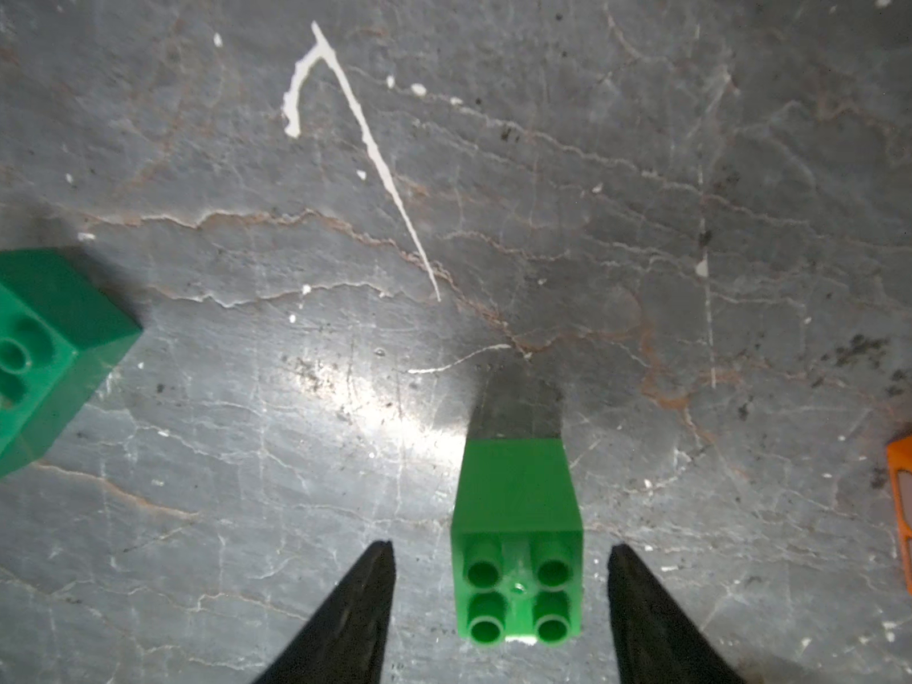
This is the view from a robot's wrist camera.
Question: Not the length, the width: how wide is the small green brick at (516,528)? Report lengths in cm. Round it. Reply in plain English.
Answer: roughly 3 centimeters

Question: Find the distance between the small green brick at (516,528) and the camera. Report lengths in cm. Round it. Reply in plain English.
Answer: Close to 9 centimeters.

